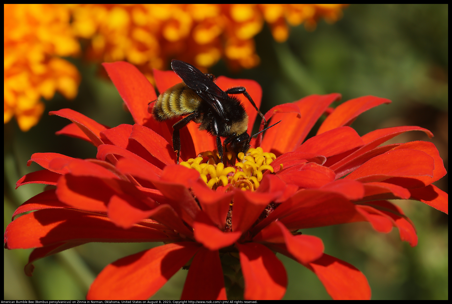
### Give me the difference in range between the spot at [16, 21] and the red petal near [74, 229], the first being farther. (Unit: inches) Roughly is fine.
2

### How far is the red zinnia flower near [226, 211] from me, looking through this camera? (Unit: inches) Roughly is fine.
4

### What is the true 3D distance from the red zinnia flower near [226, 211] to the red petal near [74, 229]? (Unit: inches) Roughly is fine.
1

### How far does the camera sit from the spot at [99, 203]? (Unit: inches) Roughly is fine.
4

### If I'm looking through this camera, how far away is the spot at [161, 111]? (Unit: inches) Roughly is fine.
5

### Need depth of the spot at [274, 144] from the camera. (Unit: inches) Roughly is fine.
6

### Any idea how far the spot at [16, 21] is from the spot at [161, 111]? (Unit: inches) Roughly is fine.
2

